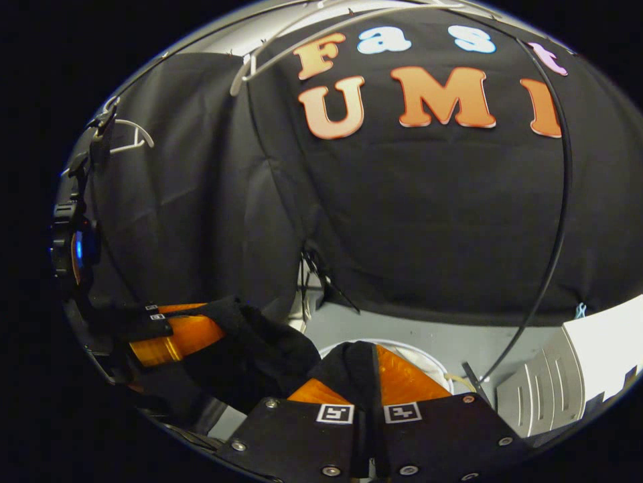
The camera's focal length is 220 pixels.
### What's the depth of the surface at <203, 190> in this frame? Give it in m. Just the number.
0.837

### What's the depth of the surface at <421, 278> in this frame? Give it in m. Just the number.
0.852

### What's the depth of the surface at <447, 255> in this frame? Give it in m. Just the number.
0.736

### What's the depth of the surface at <490, 380> in this frame? Give it in m. Just the number.
0.476

### What's the depth of the surface at <370, 100> in this frame? Give it in m. Just the number.
0.638

### What's the depth of the surface at <249, 129> in this frame? Give it in m. Just the number.
0.952

### Estimate how far from the lens the surface at <308, 144> is. Give it in m. Just the number.
0.875

